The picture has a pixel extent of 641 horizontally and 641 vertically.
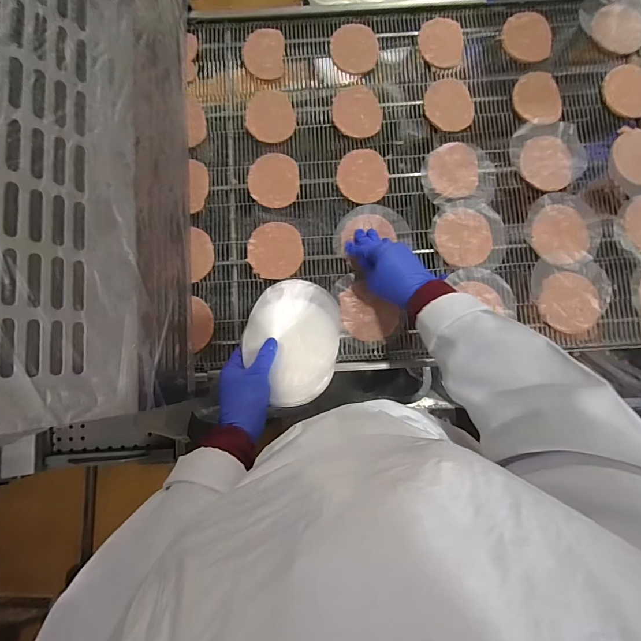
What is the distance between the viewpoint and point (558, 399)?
12.12 inches

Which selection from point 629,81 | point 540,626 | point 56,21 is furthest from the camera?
point 629,81

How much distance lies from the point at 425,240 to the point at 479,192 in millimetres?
121

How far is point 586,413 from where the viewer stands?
0.290m

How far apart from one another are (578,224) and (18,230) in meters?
0.722

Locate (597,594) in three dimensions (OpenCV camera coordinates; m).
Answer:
(0.109, 0.108, 0.148)

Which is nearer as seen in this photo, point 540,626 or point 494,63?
point 540,626

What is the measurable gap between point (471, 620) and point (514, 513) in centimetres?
6.7

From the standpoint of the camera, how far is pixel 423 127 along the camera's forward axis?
0.622 m

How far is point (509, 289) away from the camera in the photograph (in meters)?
0.584

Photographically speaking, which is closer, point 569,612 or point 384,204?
point 569,612

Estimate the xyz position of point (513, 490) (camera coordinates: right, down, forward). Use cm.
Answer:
(10.2, 9.0, 19.9)

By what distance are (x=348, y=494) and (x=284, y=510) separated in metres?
0.034

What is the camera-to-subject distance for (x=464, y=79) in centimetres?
62.6

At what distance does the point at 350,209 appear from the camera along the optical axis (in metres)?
0.609

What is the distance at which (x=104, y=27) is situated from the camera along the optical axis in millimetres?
418

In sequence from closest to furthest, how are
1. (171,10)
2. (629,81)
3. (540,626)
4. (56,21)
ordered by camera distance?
(540,626), (56,21), (171,10), (629,81)

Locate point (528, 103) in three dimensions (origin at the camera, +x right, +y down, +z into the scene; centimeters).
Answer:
(34.7, -36.3, 61.8)

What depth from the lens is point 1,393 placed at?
1.008 feet

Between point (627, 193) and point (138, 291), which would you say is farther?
point (627, 193)

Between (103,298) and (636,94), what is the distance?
853 mm

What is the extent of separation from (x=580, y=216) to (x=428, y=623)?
65.2 centimetres

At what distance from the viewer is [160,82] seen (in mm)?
504
